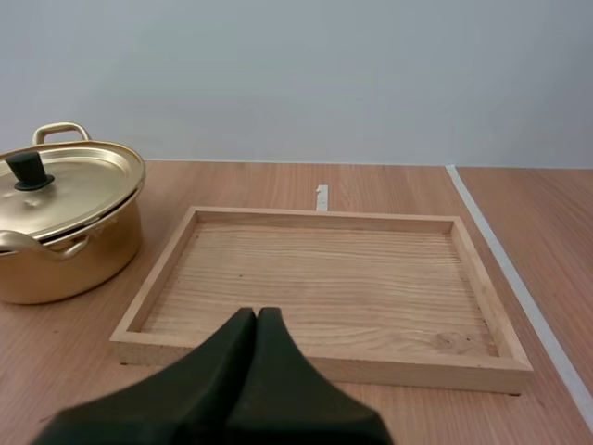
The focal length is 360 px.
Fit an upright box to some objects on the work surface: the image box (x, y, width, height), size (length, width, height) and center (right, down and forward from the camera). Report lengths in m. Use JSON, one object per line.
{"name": "wooden tray", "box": [111, 208, 421, 185], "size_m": [0.256, 0.156, 0.023], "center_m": [0.017, 0.047, 0.285]}

